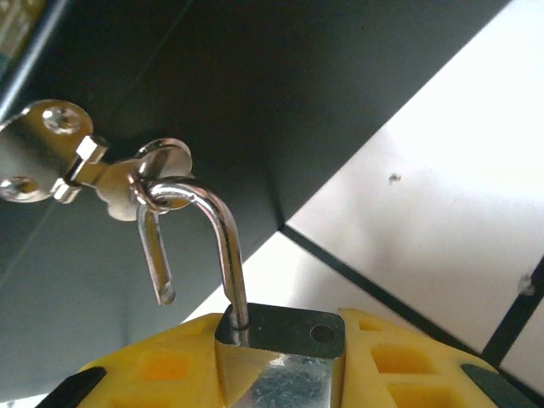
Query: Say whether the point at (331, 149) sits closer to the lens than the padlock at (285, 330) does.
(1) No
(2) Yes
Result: 1
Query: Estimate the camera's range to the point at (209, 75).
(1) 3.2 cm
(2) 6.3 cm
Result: 2
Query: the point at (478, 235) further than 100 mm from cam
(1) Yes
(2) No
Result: 2
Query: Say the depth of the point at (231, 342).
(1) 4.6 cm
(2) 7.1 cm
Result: 2
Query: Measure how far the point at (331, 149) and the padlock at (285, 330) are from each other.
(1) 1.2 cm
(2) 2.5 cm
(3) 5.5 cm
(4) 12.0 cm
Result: 3
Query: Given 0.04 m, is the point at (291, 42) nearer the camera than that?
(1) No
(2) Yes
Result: 1
